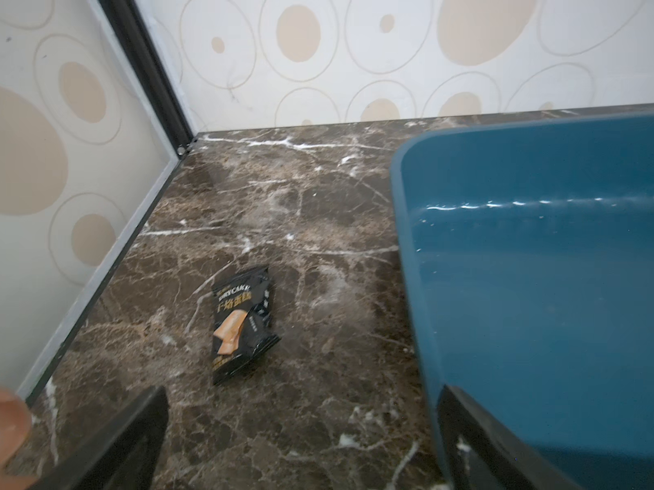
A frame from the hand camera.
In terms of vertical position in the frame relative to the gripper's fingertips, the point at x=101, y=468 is further down.
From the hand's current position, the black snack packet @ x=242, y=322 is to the left.
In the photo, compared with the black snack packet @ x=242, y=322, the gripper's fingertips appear lower.
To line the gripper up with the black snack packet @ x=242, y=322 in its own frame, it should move 2 in left and 2 in down.
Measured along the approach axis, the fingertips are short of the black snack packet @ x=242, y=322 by 3 in.
